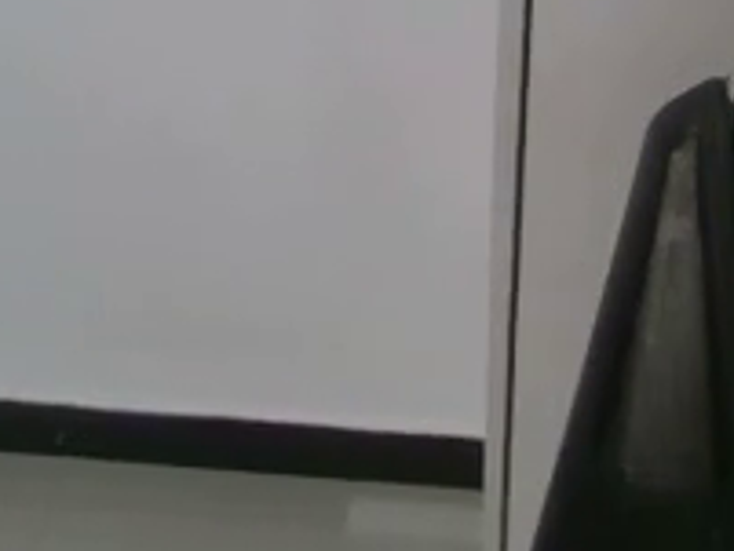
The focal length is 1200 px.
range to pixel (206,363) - 1.00m.
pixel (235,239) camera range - 0.89m.
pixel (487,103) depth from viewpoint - 0.77m.
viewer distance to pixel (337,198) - 0.85m.
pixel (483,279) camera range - 0.88m.
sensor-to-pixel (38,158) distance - 0.87m.
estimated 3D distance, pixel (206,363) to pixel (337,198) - 0.22m.
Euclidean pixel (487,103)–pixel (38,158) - 0.31m.
